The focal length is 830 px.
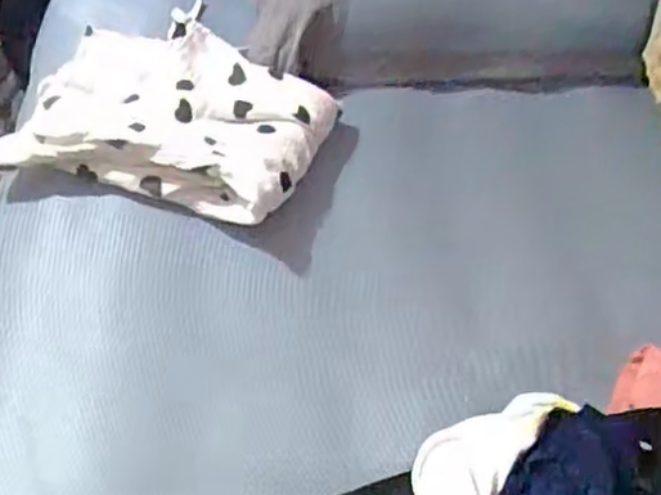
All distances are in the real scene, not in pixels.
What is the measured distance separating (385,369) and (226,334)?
163mm

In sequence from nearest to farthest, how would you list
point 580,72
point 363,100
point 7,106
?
point 363,100 < point 580,72 < point 7,106

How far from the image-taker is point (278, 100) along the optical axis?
0.829 metres

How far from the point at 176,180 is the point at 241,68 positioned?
15.2cm

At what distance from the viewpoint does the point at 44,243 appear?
31.84 inches

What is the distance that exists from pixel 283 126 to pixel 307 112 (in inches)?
1.49

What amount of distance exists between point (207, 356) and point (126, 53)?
33.9 cm

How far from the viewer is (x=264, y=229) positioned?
789mm

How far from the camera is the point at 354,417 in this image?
2.608 feet

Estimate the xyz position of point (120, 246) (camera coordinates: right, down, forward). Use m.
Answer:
(-0.207, -0.001, 0.807)

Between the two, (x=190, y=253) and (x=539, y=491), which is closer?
(x=539, y=491)

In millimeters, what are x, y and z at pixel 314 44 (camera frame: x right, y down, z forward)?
(-18, -225, 910)

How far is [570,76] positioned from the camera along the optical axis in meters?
0.966

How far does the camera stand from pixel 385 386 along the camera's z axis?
826 mm

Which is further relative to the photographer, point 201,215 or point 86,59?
point 86,59

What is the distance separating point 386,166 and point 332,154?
0.092 metres

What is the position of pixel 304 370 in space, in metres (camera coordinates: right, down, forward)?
(-0.026, 0.120, 0.807)

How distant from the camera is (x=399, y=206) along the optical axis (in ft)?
2.972

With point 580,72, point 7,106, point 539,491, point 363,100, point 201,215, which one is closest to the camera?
point 539,491

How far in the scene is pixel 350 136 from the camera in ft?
2.858

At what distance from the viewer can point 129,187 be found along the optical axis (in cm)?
79.2

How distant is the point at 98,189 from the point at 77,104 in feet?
0.334
